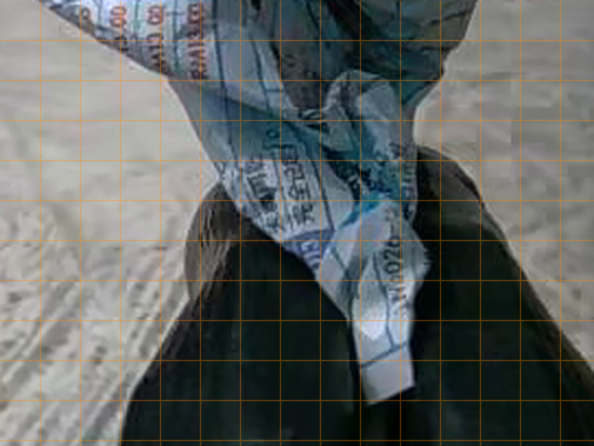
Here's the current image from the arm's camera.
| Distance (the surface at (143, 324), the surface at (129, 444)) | 55.5 cm |
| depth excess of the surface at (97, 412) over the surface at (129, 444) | 48.9 cm |
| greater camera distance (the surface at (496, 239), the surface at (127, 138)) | the surface at (127, 138) |
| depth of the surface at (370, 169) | 7.0 cm |
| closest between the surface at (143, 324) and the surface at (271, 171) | the surface at (271, 171) |
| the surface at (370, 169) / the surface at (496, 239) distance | 1.2 cm |
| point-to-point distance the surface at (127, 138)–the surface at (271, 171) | 71.8 cm |
